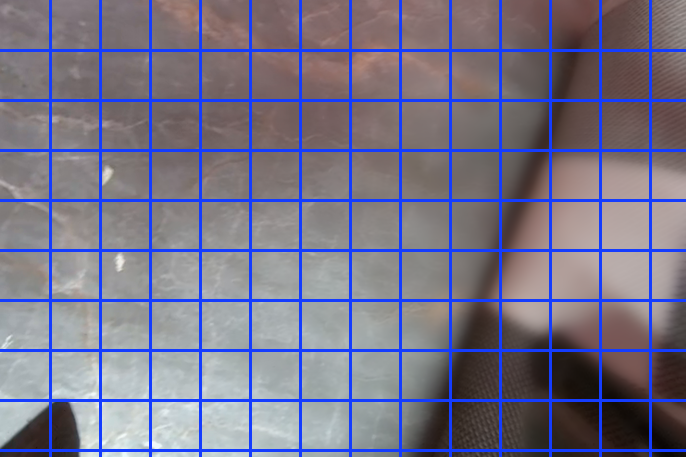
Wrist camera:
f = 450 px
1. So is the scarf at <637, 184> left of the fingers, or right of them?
right
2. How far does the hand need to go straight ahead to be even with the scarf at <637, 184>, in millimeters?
102
